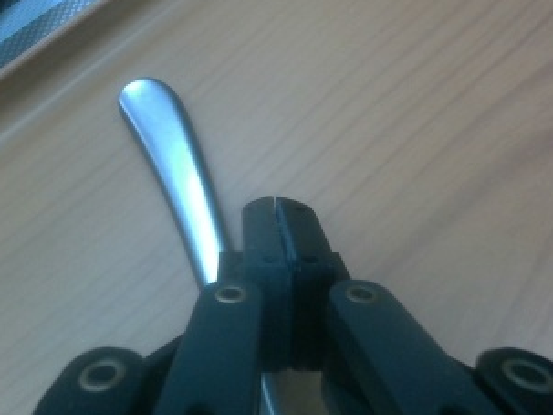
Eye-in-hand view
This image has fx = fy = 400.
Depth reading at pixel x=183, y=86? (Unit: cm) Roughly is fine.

13 cm

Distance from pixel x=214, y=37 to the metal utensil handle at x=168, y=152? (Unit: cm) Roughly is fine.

5 cm

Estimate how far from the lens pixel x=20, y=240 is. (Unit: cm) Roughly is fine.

11 cm

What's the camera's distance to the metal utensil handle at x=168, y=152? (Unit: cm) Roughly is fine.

12 cm

